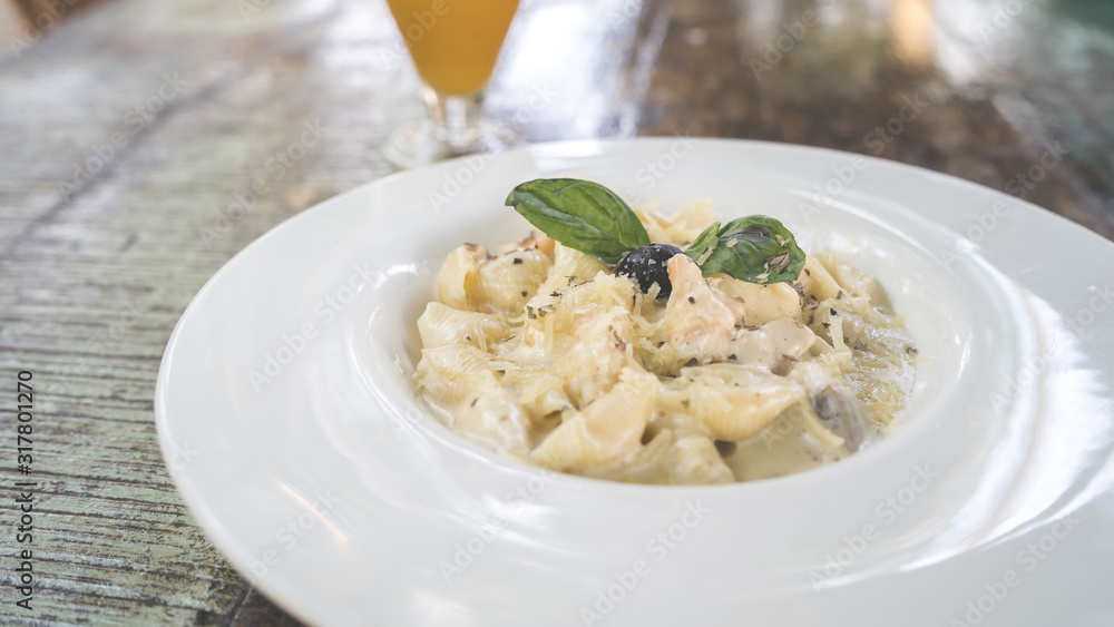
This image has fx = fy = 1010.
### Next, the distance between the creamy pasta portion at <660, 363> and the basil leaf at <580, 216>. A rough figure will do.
2 inches

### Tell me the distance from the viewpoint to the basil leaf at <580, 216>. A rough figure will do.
12 inches

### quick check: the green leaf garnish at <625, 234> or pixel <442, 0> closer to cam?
the green leaf garnish at <625, 234>

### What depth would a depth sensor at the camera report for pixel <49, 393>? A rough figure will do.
12 inches

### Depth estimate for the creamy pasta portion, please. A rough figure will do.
11 inches

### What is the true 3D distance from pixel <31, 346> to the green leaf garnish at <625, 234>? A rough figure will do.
8 inches

